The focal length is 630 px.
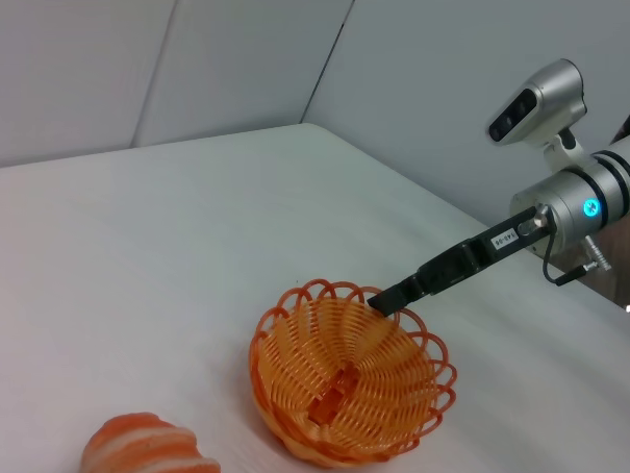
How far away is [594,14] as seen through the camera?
2.448 ft

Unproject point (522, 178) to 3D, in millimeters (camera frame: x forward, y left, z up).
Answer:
(836, -269, 75)

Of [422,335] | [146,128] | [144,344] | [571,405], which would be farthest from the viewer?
[146,128]

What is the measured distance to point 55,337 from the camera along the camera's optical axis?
0.37 metres

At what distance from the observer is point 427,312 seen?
58.7cm

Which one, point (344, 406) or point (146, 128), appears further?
point (146, 128)

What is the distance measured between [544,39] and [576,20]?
4.0 cm

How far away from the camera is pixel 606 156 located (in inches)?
17.89

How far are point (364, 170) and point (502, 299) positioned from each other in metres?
0.27

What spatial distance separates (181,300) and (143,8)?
0.832 feet

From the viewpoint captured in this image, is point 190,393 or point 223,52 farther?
point 223,52

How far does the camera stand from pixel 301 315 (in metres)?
0.44

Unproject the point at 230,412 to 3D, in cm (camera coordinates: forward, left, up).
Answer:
(37.6, 5.0, -10.4)

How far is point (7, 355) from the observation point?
34.2 cm

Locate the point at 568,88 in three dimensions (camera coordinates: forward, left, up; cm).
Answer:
(44.8, -17.5, 10.3)

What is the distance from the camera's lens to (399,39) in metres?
0.86

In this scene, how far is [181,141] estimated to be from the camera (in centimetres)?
68.9

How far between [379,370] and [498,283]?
307mm

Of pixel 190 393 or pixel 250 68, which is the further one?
pixel 250 68

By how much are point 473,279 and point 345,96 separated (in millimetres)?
355

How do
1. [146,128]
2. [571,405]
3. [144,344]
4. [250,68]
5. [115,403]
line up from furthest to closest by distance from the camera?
1. [250,68]
2. [146,128]
3. [571,405]
4. [144,344]
5. [115,403]

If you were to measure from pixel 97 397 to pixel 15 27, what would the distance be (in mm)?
264

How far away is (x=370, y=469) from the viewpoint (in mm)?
384
